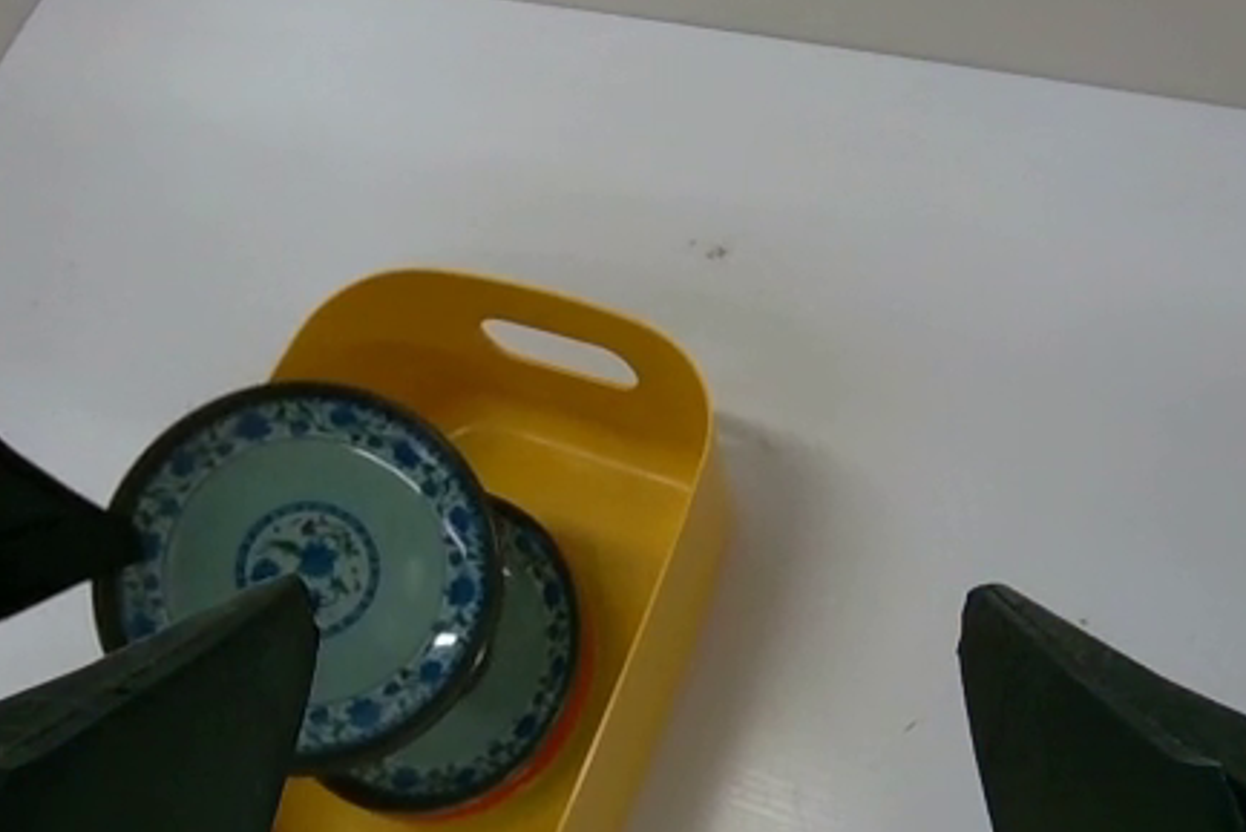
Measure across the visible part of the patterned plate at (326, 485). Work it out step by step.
True size ~ 15.0 cm
Edges: (142, 455), (474, 668)
Size in pixels = sqrt((474 - 142)**2 + (668 - 455)**2) = 394 px
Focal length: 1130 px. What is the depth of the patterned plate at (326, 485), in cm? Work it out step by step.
Depth = focal length * true size / size in pixels = 1130 * 15.0 / 394 = 43.0 cm
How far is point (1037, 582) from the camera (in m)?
0.51
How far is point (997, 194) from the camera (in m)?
0.59
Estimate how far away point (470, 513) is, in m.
0.45
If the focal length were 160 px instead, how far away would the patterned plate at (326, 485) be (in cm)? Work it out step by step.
Depth = focal length * true size / size in pixels = 160 * 15.0 / 394 = 6.1 cm
